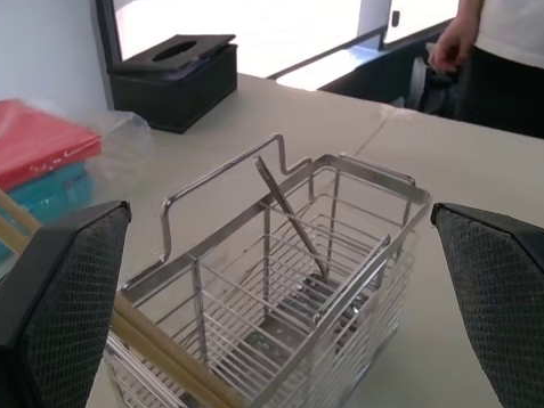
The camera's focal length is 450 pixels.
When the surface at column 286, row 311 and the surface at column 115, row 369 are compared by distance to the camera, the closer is the surface at column 115, row 369.
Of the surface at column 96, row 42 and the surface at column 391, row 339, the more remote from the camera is the surface at column 96, row 42.
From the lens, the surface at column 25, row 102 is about 21.8 in away.
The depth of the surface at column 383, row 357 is 13.7 in.
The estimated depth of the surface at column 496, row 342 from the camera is 3.3 in.
